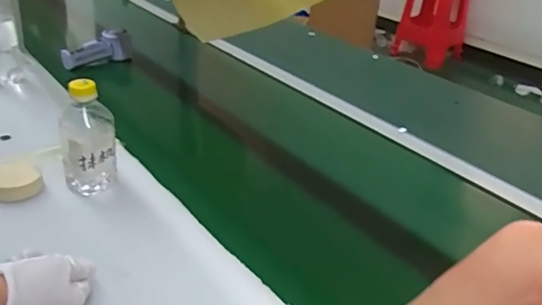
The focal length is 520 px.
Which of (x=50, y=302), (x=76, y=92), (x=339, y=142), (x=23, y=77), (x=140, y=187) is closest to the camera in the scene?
(x=50, y=302)

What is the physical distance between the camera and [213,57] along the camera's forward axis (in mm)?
1293

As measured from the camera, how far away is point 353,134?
4.996 feet

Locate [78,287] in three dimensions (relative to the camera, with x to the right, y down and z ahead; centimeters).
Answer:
(-18.3, 12.8, 49.3)

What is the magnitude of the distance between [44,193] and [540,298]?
0.658 meters

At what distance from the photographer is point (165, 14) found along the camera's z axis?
1793 millimetres

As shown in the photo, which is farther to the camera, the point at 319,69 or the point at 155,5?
the point at 155,5

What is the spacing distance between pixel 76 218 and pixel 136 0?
47.28 inches

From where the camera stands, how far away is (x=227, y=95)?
4.631 feet

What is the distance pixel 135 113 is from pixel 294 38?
1.552 ft

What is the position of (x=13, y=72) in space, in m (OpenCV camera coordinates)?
(-0.483, -0.151, 0.977)

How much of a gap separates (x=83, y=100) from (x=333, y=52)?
3.004 ft

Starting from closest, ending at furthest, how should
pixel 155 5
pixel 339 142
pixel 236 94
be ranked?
pixel 236 94 < pixel 339 142 < pixel 155 5

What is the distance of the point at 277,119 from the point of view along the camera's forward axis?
1.510m

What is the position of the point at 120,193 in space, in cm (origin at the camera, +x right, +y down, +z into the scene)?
(-19.8, 5.4, 68.4)

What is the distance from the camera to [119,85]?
4.134 ft

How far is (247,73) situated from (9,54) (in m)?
0.574

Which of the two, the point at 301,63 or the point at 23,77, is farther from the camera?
the point at 301,63

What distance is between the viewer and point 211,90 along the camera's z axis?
1388 millimetres

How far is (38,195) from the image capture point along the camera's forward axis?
2.223 ft

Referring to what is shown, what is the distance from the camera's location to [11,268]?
0.440 metres

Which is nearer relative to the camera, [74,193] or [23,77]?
[74,193]

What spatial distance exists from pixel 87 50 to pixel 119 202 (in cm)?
56.4
